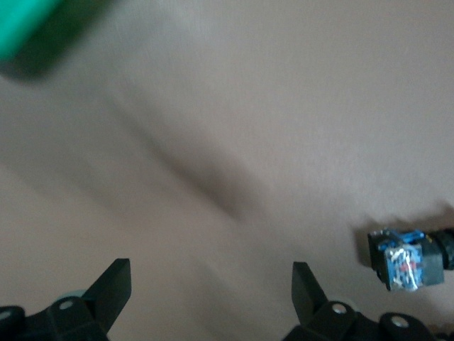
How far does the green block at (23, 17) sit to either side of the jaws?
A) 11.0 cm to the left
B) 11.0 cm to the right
A)
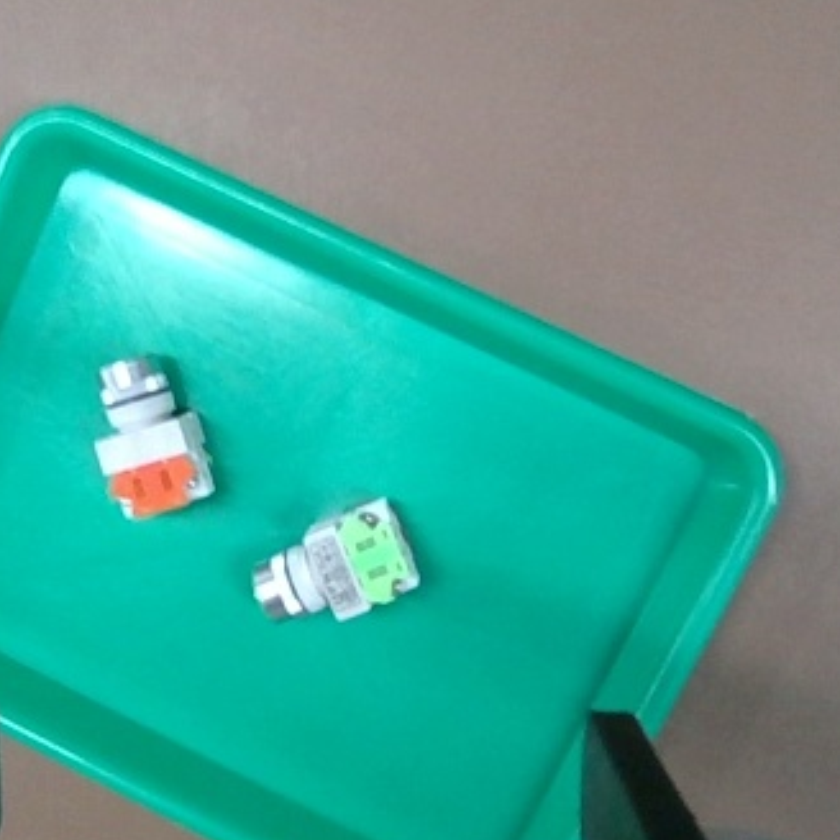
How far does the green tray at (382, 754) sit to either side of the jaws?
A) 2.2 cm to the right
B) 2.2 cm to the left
A)
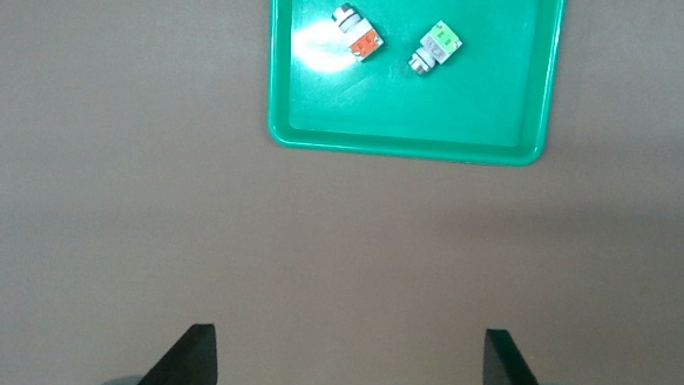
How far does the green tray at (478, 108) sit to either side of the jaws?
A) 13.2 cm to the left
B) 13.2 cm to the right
B)
